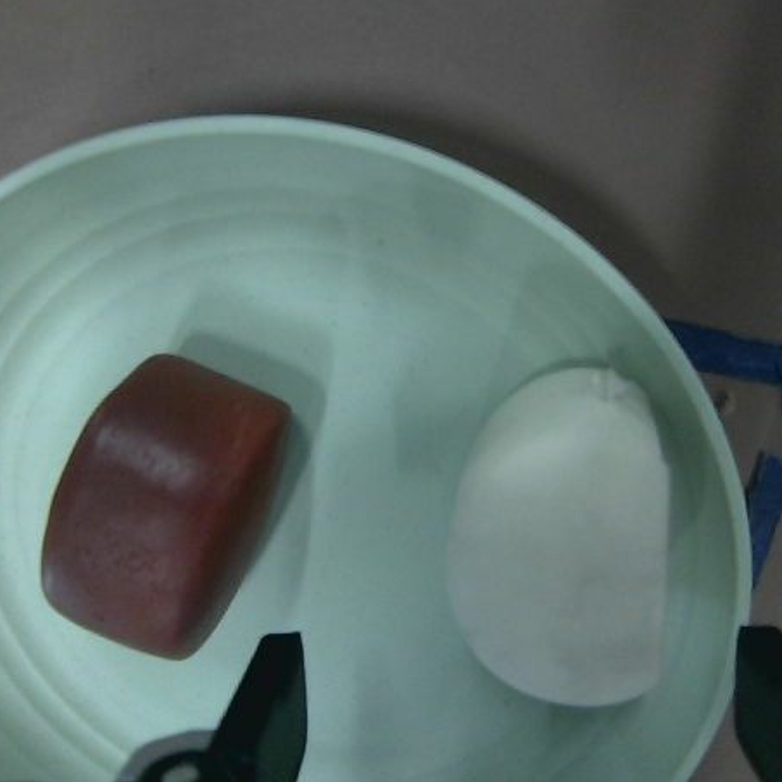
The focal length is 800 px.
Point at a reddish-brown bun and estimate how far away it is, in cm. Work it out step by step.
Pixel: (163, 499)
Endpoints: (102, 636), (219, 374)
Span in pixels = √((219 - 102)² + (636 - 374)²) = 287 px
Actual span ≈ 5.8 cm
Distance = focal length × actual span / span in pixels = 800 × 5.8 / 287 = 16.2 cm
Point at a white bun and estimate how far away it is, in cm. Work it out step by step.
Pixel: (561, 536)
Endpoints: (553, 702), (563, 368)
Span in pixels = √((563 - 553)² + (702 - 368)²) = 334 px
Actual span ≈ 6.8 cm
Distance = focal length × actual span / span in pixels = 800 × 6.8 / 334 = 16.3 cm
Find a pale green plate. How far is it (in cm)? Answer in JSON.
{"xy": [363, 235], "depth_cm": 16.8}
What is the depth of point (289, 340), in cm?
17.9
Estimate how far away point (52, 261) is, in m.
0.17
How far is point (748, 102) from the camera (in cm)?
16.2
